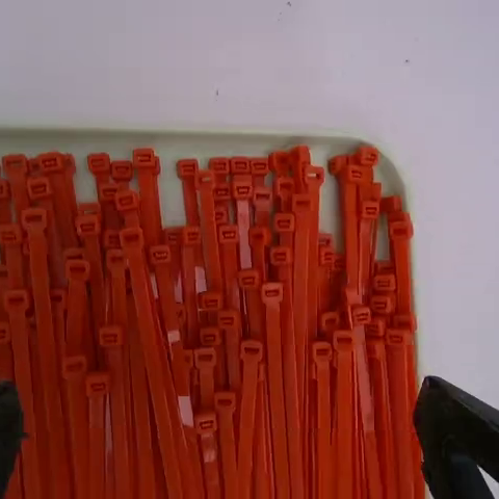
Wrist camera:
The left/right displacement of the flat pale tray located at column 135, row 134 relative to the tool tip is 3.7 cm left.
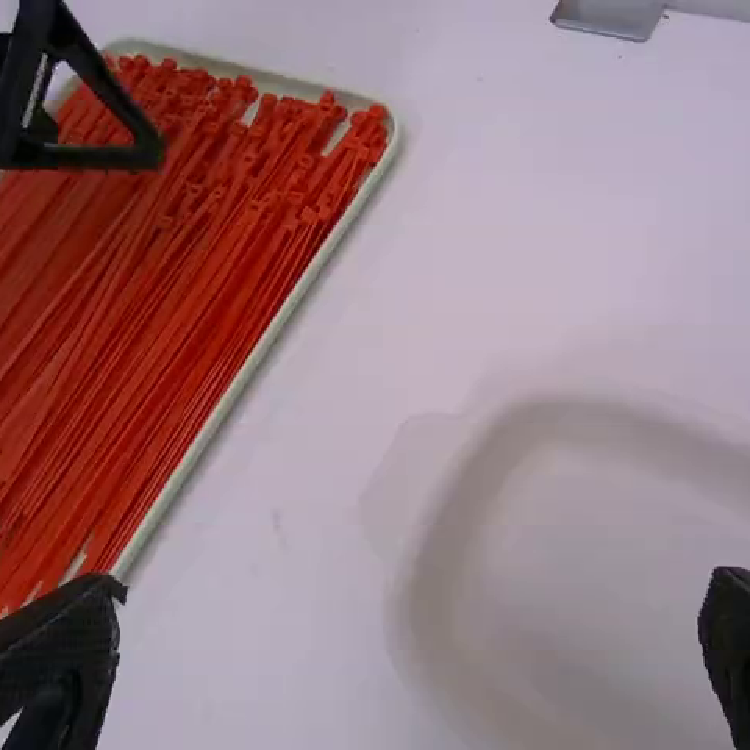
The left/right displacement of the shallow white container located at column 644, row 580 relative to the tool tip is 9.4 cm right.
